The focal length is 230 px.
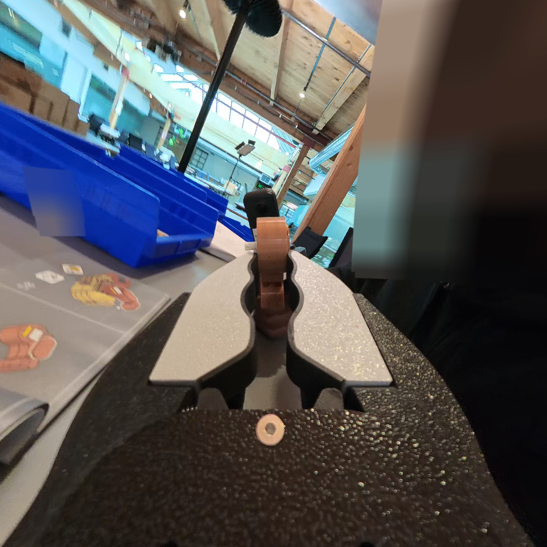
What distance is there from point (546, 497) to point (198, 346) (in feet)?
0.83

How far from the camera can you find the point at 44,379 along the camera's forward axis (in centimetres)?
13.9

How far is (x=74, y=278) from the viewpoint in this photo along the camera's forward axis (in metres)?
0.23

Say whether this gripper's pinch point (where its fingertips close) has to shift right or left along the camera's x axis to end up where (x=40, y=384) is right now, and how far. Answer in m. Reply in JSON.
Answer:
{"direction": "left", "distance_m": 0.137}

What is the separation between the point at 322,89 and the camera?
422.9 centimetres

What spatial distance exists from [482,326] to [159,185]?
22.22 inches

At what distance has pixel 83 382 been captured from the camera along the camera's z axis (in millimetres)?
147

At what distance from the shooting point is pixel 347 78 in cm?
352.7

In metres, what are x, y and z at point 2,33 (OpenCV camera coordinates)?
(-4.834, -4.271, 4.089)

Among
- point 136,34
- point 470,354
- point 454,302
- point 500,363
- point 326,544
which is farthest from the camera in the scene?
point 136,34

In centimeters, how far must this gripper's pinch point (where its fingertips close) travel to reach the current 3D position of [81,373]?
14.8

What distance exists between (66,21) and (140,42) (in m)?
1.65

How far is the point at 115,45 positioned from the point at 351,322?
305.34 inches

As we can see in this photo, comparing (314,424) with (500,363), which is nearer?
(314,424)

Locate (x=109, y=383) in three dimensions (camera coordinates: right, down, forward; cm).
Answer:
(-4.4, 2.9, 6.1)

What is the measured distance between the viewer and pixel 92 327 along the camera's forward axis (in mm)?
190

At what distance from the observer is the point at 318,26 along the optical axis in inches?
121.48

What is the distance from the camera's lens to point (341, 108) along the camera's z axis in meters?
4.36

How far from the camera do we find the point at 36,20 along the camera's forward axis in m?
4.41

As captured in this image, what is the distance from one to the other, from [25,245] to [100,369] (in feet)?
0.64

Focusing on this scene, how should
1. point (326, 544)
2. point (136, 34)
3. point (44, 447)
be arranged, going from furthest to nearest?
point (136, 34) → point (44, 447) → point (326, 544)

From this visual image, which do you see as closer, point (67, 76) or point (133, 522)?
point (133, 522)

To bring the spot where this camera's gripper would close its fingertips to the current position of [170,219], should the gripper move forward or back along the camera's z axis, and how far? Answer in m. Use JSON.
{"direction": "forward", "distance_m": 0.346}

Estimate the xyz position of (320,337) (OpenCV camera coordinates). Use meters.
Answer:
(0.015, 0.021, 0.075)

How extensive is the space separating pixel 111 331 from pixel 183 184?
1.772 ft

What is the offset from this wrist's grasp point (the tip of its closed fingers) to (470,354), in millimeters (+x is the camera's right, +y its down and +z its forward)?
(189, 88, 77)

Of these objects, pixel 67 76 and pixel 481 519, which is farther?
pixel 67 76
